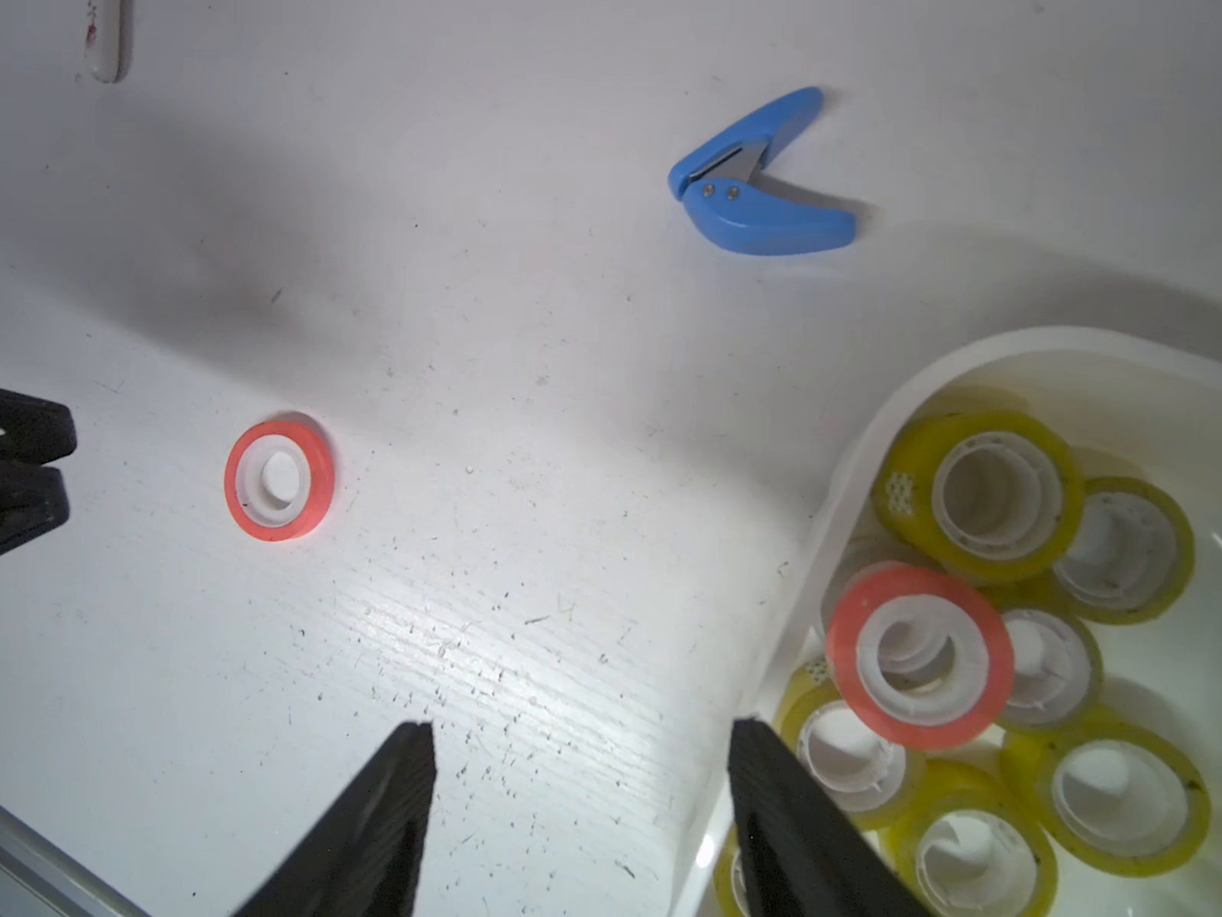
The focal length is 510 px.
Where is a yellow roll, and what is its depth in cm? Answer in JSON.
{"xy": [1107, 785], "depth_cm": 18.1}
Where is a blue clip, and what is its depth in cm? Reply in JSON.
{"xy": [745, 221], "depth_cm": 18.6}
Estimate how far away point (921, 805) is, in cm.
17.8
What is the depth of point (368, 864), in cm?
6.9
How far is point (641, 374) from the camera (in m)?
0.214
